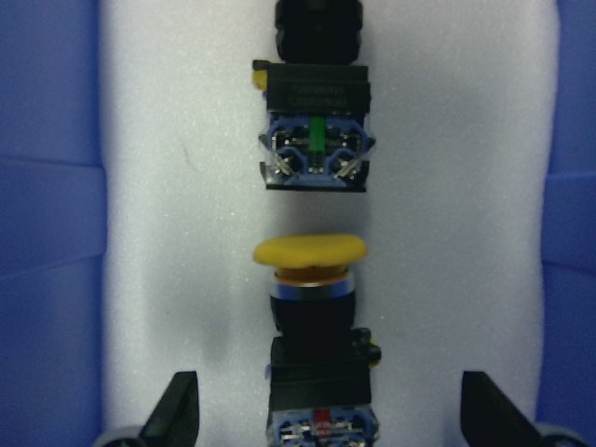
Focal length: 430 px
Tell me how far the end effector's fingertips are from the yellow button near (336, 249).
2.0 inches
